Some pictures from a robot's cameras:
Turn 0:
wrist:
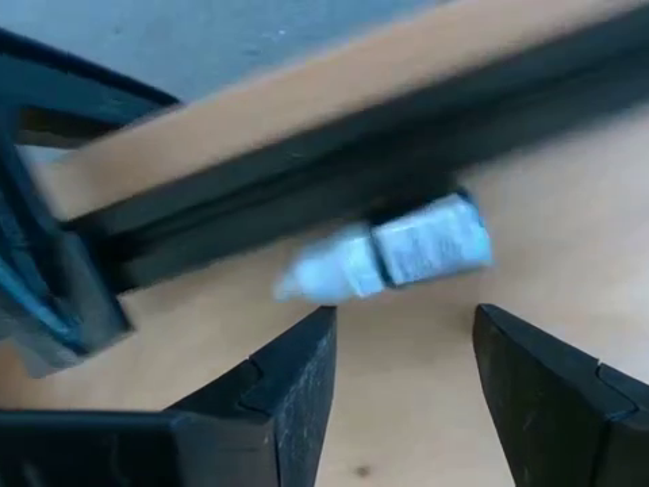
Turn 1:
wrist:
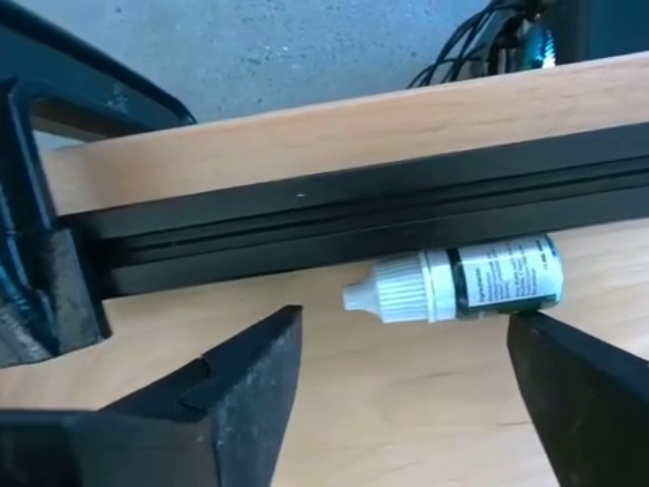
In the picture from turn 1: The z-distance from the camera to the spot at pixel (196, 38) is 86.8 centimeters.
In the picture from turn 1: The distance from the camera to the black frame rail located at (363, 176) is 9.8 centimeters.
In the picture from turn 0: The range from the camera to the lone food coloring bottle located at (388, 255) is 10.0 centimeters.
